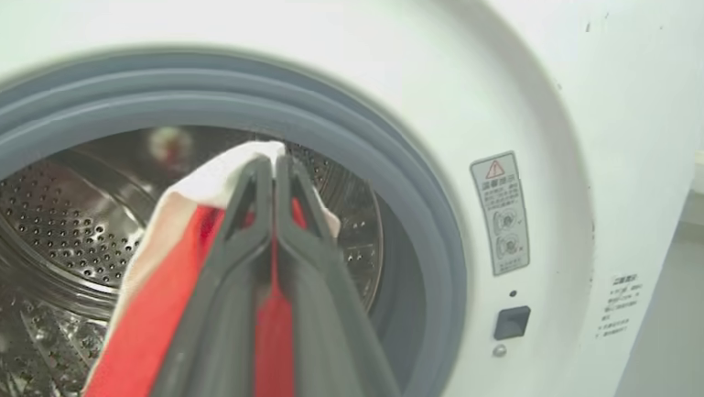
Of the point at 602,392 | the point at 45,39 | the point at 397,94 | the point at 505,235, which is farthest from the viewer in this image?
the point at 602,392

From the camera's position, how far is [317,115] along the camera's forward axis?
211 millimetres

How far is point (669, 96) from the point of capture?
0.869ft

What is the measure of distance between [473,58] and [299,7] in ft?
0.299

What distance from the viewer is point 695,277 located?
1.315m

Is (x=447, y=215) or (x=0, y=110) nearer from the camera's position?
(x=0, y=110)

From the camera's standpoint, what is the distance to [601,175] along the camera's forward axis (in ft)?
0.889

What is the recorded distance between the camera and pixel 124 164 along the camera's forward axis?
0.556m

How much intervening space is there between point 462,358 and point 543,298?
6.6 centimetres

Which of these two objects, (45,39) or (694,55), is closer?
(45,39)

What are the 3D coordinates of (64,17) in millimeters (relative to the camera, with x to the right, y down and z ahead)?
(-112, -70, 155)

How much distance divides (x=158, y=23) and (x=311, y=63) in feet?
0.224

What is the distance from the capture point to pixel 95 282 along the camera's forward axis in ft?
1.911

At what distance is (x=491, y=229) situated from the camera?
0.286 metres

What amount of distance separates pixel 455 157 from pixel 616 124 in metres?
0.087

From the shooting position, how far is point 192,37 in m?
0.176

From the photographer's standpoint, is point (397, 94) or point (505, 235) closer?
point (397, 94)

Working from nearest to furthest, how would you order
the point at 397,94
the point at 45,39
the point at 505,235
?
the point at 45,39, the point at 397,94, the point at 505,235

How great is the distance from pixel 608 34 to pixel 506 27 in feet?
0.191

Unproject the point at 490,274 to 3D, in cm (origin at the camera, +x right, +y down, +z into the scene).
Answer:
(8.3, 4.6, 30.2)

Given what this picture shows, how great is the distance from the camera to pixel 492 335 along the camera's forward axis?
326 mm

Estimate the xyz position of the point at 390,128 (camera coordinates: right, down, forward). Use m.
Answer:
(0.019, -0.035, 0.231)

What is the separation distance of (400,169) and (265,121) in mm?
78
